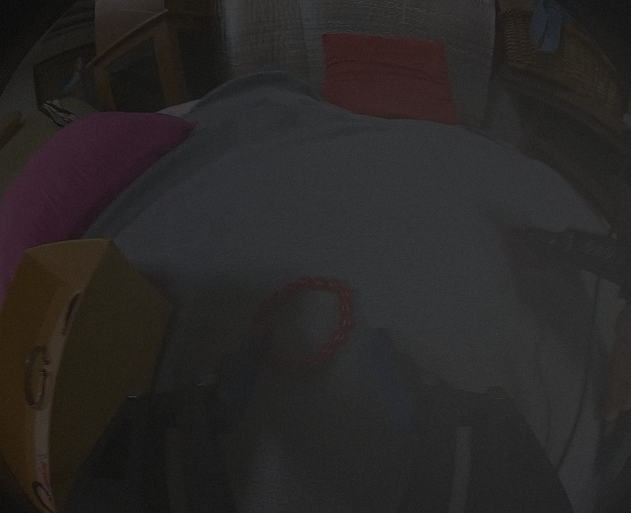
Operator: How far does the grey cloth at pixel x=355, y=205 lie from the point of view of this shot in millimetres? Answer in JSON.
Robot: {"value_mm": 195}
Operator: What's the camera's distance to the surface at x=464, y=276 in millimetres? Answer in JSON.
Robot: {"value_mm": 139}
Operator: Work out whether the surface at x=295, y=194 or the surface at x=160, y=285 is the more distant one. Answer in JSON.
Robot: {"value": "surface at x=295, y=194"}
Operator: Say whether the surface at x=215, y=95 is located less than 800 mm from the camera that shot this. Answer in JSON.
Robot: {"value": true}
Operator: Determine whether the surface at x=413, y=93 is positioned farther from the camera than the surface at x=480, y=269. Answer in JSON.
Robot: {"value": true}
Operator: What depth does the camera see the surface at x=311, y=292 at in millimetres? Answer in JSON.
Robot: {"value_mm": 145}
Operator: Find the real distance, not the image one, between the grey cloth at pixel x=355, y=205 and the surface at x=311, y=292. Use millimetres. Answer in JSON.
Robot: {"value_mm": 91}
